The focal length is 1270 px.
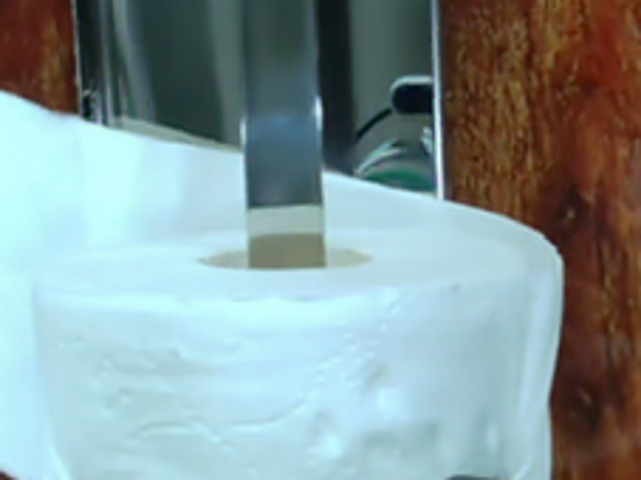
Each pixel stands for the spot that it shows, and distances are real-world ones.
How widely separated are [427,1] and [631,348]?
0.12 m

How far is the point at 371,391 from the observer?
22.1 centimetres

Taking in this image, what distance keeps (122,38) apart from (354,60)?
0.07m

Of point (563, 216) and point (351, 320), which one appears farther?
point (563, 216)

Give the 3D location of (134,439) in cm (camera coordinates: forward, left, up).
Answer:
(22.6, 3.3, -3.5)

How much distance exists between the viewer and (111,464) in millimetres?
227

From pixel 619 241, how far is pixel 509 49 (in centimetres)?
6.4

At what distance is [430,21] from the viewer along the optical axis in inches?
14.21

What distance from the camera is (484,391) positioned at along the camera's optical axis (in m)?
0.23

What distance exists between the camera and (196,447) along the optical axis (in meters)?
0.22

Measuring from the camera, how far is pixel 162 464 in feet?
0.74

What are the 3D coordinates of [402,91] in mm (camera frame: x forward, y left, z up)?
(363, -23, 42)

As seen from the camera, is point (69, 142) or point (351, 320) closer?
point (351, 320)

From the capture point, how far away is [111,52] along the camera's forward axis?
0.36m

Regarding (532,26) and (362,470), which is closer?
(362,470)

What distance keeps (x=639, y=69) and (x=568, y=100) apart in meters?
0.02

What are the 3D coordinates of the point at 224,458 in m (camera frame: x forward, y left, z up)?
(0.222, 0.017, -0.038)

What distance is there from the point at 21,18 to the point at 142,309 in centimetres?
16.7

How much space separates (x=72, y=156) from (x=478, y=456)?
6.99 inches

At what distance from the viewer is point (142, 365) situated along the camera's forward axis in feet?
0.74

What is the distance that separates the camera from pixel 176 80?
36.2cm
